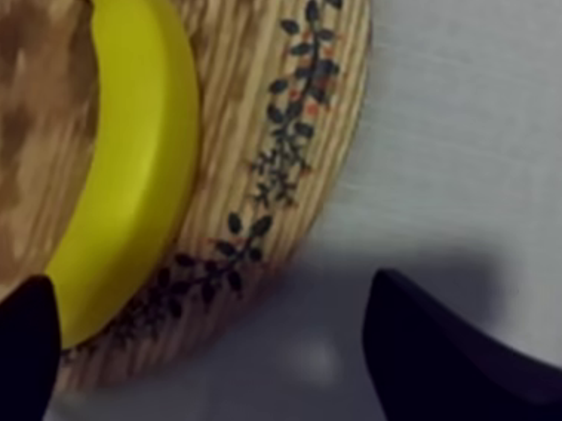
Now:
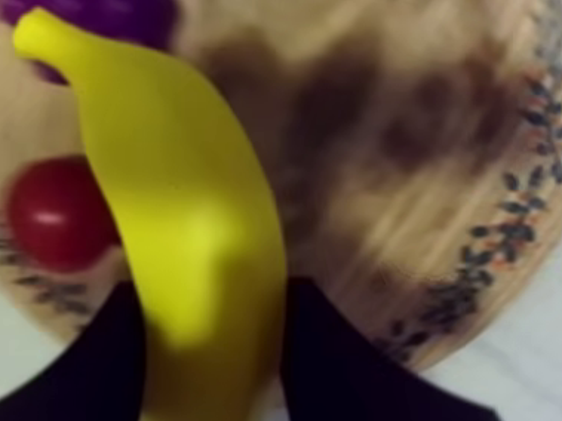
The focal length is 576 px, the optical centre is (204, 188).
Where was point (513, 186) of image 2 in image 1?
[293, 29]
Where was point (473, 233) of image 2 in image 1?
[272, 90]
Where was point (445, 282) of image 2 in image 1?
[265, 150]
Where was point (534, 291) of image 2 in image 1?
[378, 135]
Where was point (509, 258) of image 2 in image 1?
[320, 99]
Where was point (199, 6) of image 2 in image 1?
out of view
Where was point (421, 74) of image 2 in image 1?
out of view
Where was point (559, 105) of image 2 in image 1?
out of view
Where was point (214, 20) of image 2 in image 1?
out of view
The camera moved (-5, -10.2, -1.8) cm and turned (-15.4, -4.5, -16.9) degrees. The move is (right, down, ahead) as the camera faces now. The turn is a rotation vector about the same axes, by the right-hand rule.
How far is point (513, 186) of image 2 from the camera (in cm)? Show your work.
In image 1: (293, 29)
Lens distortion: too large to triangulate
Estimated depth: about 21.1 cm
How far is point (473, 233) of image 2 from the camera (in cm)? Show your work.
In image 1: (272, 90)
Lens distortion: too large to triangulate
Estimated depth: about 22.0 cm
